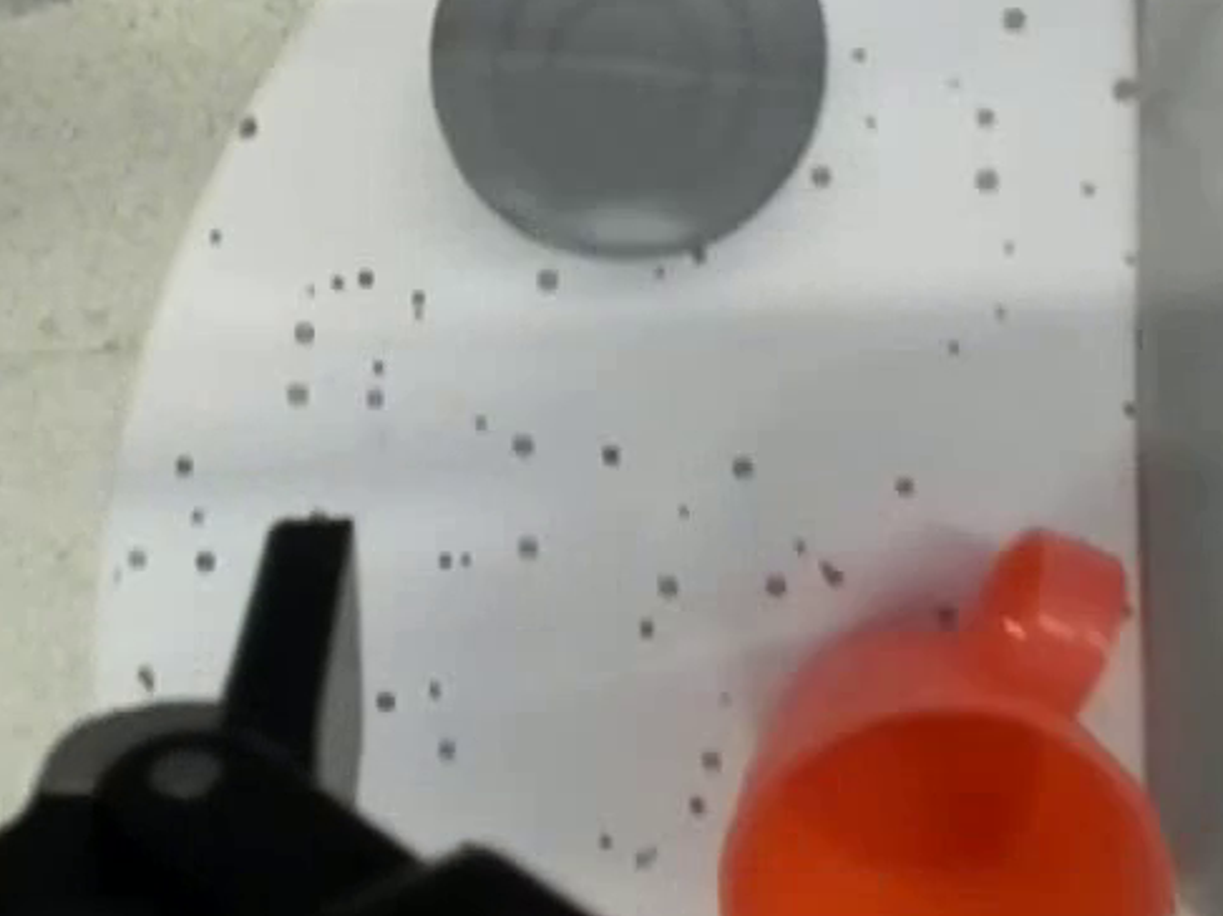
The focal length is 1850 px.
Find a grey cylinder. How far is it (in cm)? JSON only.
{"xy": [630, 56], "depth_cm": 25.3}
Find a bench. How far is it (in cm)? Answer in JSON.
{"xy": [758, 348], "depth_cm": 26.6}
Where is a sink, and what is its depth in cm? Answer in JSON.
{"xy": [1199, 348], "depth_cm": 25.4}
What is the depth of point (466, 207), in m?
0.264
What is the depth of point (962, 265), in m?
0.260
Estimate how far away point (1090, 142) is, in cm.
25.3
